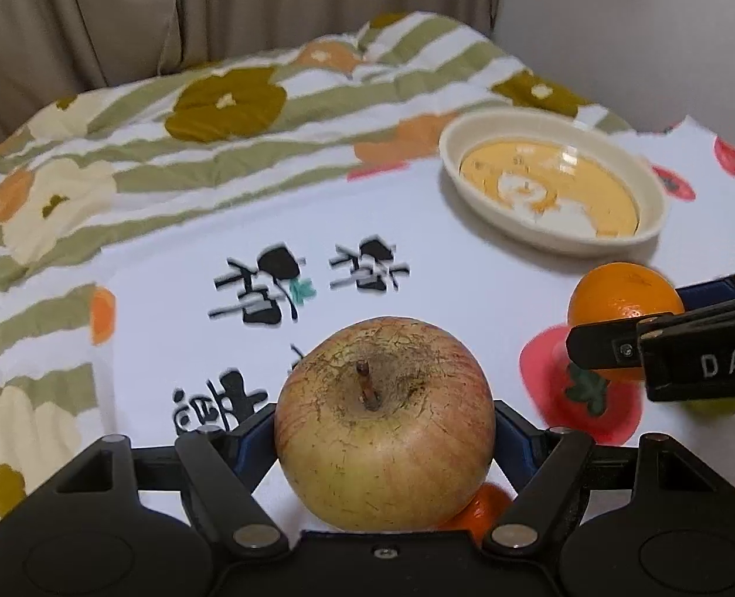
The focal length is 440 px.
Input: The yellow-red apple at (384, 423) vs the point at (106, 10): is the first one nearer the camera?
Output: yes
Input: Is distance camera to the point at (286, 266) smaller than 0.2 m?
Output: no
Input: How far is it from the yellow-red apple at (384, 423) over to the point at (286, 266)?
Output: Somewhere around 0.198 m.
